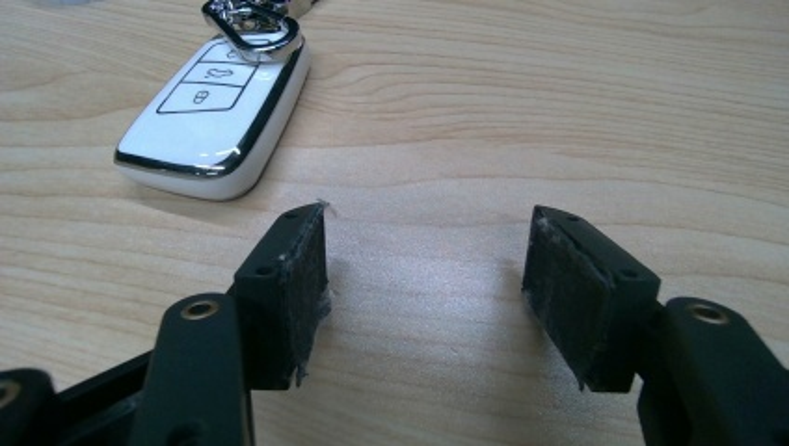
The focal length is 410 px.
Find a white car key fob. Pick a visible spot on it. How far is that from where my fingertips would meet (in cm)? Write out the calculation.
Where the fingertips would meet: at (425, 246), depth: about 11.2 cm
White car key fob: at (196, 145), depth: about 11.0 cm
Ahead = object depth - fingertip depth = 11.0 - 11.2 = -0.2 cm
Right of the fingertips: about -6.3 cm
Down from the fingertips: about -2.8 cm
Distance = sqrt(ahead^2 + right^2 + down^2) = sqrt((-0.2)^2 + (-6.3)^2 + (-2.8)^2) = 6.9 cm
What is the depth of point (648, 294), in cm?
6.3
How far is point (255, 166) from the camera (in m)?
0.116
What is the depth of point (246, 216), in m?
0.118
